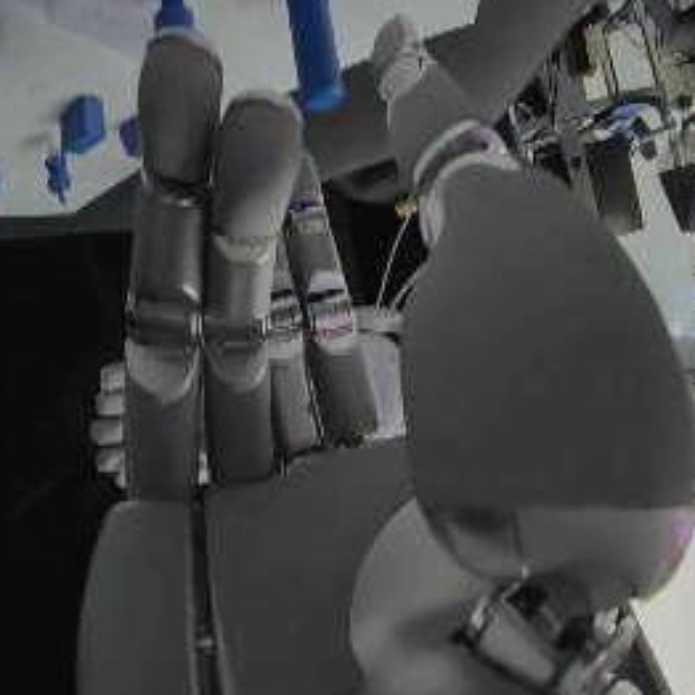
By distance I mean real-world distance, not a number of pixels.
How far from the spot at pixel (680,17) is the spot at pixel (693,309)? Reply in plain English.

They're about 2401 mm apart.

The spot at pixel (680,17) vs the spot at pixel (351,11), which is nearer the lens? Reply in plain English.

The closer one is the spot at pixel (351,11).

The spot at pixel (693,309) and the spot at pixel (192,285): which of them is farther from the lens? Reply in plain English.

The spot at pixel (693,309) is farther.

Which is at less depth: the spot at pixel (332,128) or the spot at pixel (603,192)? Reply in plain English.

The spot at pixel (332,128) is nearer.

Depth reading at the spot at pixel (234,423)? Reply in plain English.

Looks like 90 mm.

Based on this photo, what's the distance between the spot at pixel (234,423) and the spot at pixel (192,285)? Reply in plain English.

Somewhere around 30 mm.

